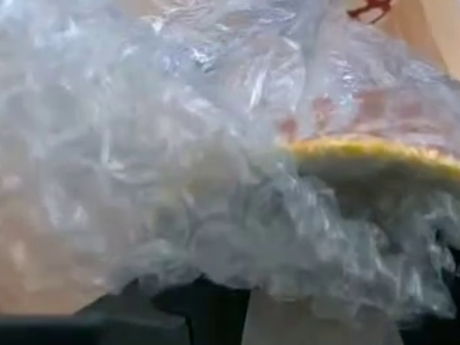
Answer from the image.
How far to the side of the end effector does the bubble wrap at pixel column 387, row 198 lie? Just about 1.0 centimetres to the right.
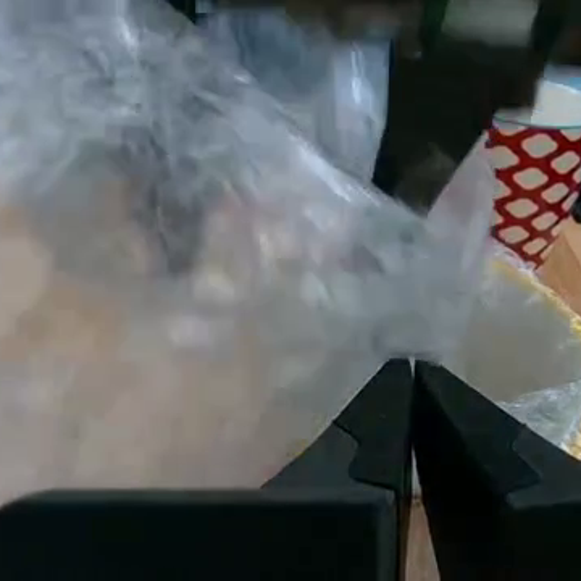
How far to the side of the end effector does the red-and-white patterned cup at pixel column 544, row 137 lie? Just about 7.4 centimetres to the right.
